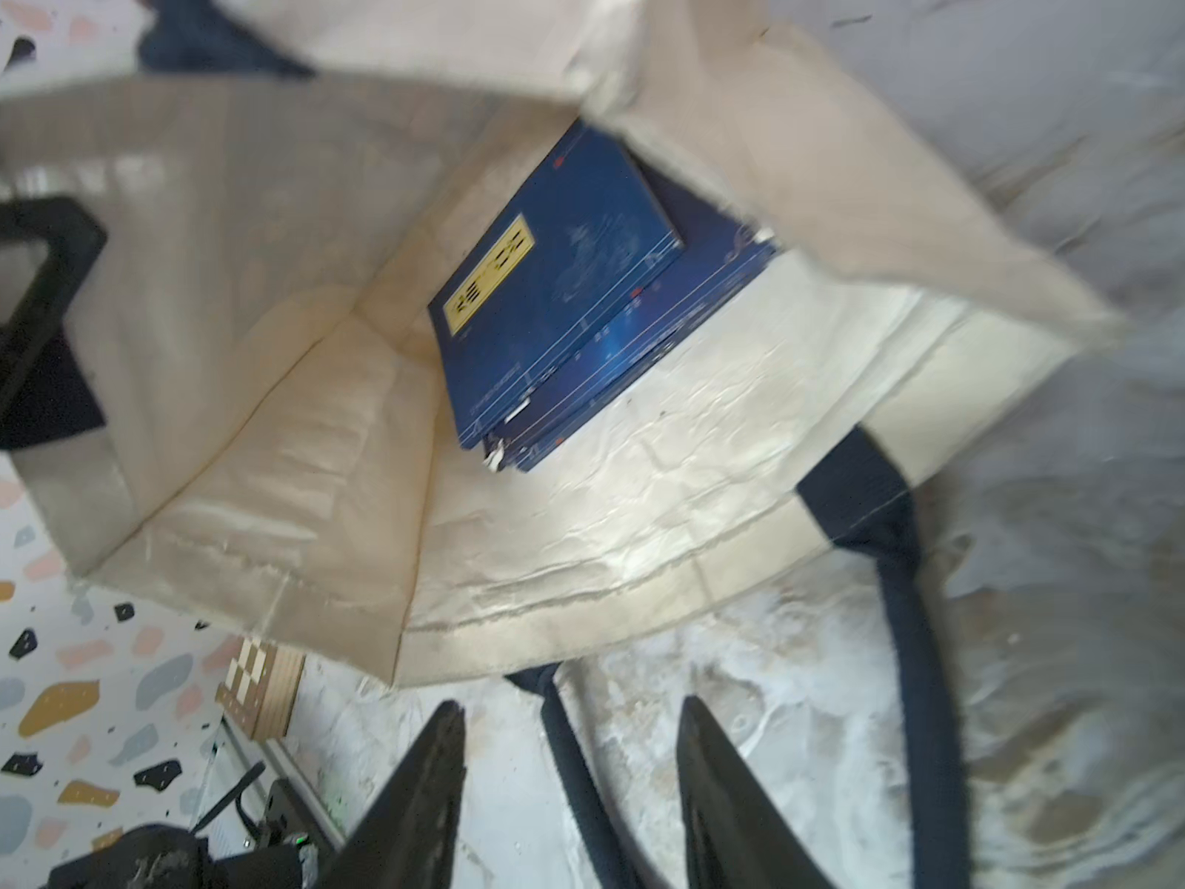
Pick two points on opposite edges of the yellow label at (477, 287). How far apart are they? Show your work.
Actual span ≈ 8.5 cm
Edge pixels: (448, 322), (528, 227)
Span in pixels = sqrt((528 - 448)^2 + (322 - 227)^2) = 124 px
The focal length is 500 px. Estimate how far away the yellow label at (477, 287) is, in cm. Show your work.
Depth = focal length * actual span / span in pixels = 500 * 8.5 / 124 = 34.3 cm
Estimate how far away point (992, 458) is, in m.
0.17
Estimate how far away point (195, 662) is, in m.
0.59
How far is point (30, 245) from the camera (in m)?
0.15
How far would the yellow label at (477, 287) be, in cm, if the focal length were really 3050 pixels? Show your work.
Depth = focal length * actual span / span in pixels = 3050 * 8.5 / 124 = 209.1 cm
